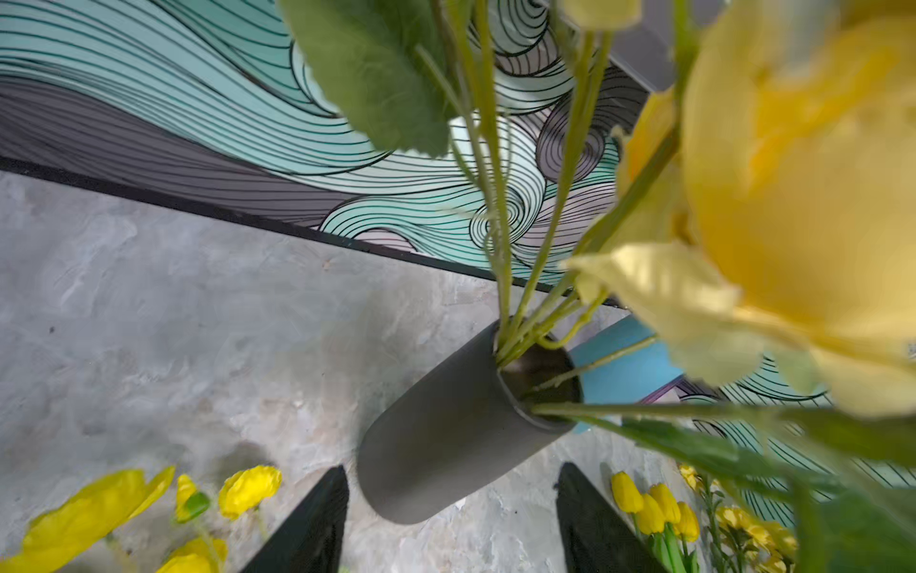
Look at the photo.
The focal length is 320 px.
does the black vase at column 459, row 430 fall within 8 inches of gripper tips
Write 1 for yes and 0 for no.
1
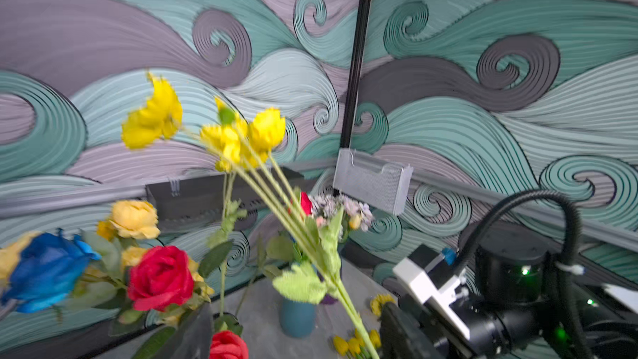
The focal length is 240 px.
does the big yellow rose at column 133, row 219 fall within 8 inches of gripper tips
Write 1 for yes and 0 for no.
0
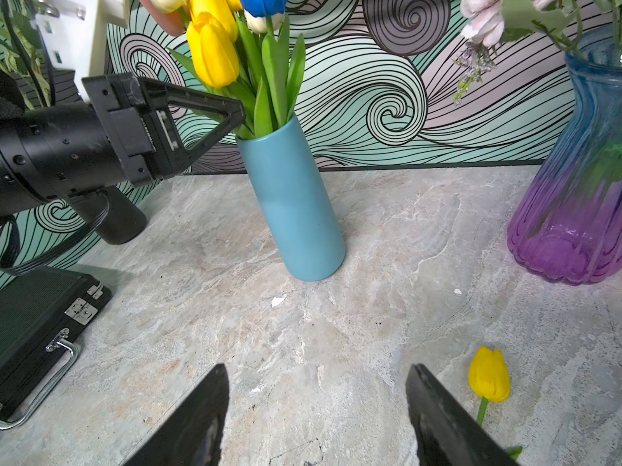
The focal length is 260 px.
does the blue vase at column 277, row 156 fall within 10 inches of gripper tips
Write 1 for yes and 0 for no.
1
